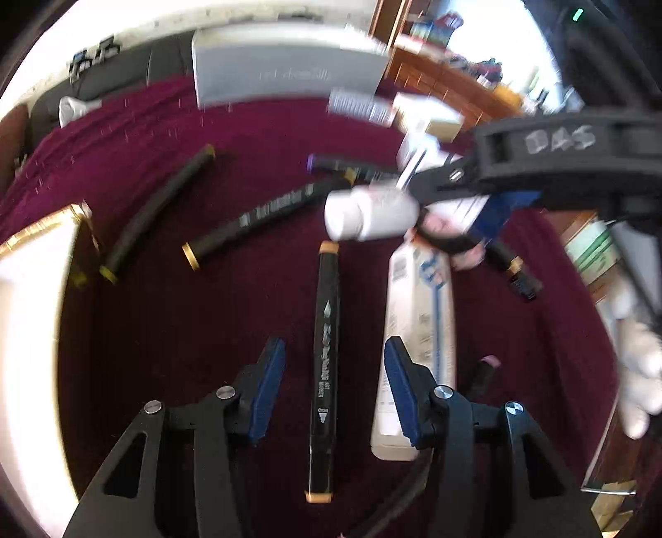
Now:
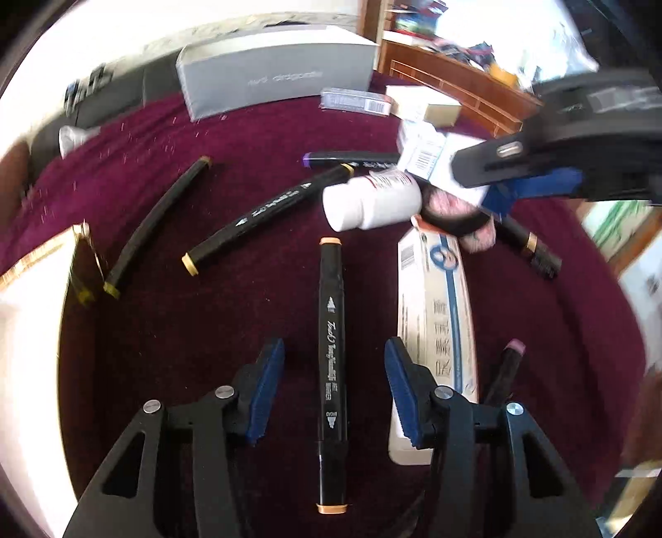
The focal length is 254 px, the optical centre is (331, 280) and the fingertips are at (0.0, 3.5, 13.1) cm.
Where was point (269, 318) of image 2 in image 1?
[267, 319]
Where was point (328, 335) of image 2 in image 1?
[323, 338]
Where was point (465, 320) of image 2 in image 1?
[447, 334]
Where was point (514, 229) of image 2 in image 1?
[501, 250]
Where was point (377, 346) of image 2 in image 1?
[365, 351]
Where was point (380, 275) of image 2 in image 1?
[372, 286]
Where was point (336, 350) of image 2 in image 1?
[330, 352]
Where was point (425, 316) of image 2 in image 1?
[411, 327]
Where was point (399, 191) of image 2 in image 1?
[398, 205]
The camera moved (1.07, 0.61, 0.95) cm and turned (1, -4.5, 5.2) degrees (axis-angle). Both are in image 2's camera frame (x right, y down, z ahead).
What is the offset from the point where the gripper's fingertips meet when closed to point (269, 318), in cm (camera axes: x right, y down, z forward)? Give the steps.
Match in image 1: (267, 319)
Lens distortion: small
Without the rotation = (267, 319) rotated by (-1, 4.5, -5.2) degrees = (292, 328)
Parallax in x = 292 - 269 = 23 px
Pixels from centre = 292 - 331 = -39 px
Depth = (focal length × move right - pixels from centre × move ahead) / parallax = (254 × 1.07 - (-39) × 0.95) / 23 = (271.78 - (-37.05)) / 23 = 308.83 / 23 = 13.4 cm
Right of the camera ≈ -3.4 cm
Down from the camera ≈ 2.1 cm
Offset = (right, down, depth) - fingertips = (-3.4, 2.1, 13.4) - (0.0, 3.5, 13.1) = (-3.4, -1.4, 0.3) cm
If I closed now, would that point be between the fingertips? maybe
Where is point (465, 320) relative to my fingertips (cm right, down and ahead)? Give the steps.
Match in image 1: (447, 334)
Lens distortion: too large to triangulate
Depth by eye ≈ 12.1 cm
Right of the camera ≈ 7.1 cm
Down from the camera ≈ 2.2 cm
Offset = (right, down, depth) - fingertips = (7.1, 2.2, 12.1) - (0.0, 3.5, 13.1) = (7.1, -1.3, -1.0) cm
If I closed now, would that point be between the fingertips? no
